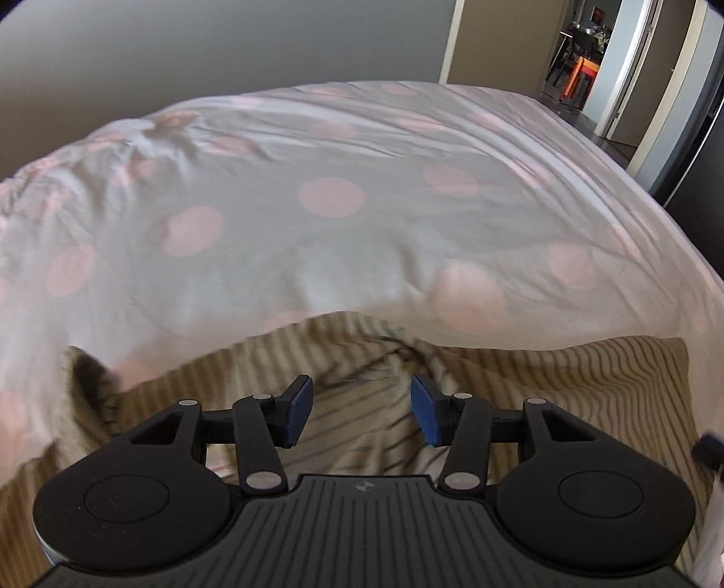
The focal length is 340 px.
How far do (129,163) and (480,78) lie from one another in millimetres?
1544

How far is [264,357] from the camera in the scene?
22.4cm

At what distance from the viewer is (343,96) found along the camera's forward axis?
54.2 cm

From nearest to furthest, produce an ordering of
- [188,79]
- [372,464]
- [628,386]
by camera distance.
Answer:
[372,464], [628,386], [188,79]

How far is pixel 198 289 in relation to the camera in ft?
0.884

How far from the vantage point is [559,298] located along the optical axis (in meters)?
0.301

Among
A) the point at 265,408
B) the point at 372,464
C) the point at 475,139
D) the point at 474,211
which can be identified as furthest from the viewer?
the point at 475,139

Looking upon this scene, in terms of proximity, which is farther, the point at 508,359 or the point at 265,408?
the point at 508,359

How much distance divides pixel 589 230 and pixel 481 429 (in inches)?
16.92

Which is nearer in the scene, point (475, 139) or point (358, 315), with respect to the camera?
point (358, 315)

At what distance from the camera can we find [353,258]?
0.305 m

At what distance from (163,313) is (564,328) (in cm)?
36.4

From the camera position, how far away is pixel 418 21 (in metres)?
1.030

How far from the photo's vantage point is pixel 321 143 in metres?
0.424

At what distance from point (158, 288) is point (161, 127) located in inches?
14.25

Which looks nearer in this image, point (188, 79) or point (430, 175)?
point (430, 175)

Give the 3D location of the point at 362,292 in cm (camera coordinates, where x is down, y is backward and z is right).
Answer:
(-0.6, -28.4, -0.1)

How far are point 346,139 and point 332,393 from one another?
364 mm

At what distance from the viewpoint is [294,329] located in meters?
0.233

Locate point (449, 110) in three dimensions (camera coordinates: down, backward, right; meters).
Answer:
(-0.363, -0.553, 0.163)

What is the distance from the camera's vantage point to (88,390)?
0.171 metres

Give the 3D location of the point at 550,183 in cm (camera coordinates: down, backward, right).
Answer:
(-17.8, -43.2, 28.3)

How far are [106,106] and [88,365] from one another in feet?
4.346
